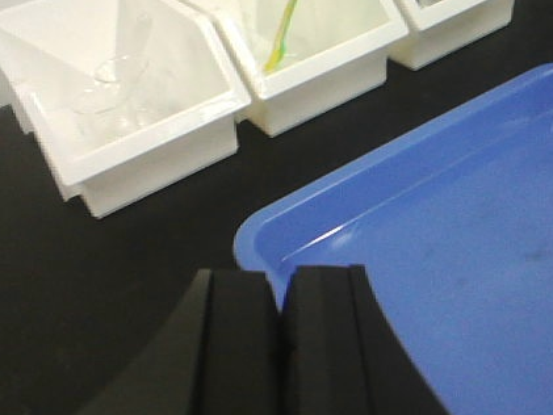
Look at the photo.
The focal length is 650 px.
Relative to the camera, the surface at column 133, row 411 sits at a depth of 3.0 inches.
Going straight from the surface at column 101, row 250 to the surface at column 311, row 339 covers 16.4 inches.
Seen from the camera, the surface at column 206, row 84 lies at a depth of 20.7 inches.
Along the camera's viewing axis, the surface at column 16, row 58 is 23.0 inches out.
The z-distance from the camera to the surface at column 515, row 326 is 14.7 inches.
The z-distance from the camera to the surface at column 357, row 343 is 3.7 inches.
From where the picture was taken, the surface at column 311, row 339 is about 3.7 inches away.
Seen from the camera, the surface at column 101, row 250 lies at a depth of 19.2 inches.
